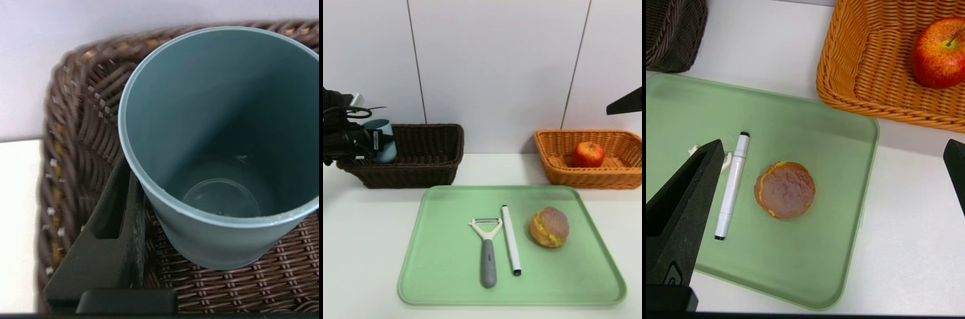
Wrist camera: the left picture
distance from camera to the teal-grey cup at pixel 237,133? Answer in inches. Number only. 5.7
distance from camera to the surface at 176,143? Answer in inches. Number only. 5.6
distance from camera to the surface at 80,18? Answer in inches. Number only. 7.0
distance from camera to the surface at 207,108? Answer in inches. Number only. 5.2
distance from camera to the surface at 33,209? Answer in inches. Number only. 9.8
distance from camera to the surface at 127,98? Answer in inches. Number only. 3.5
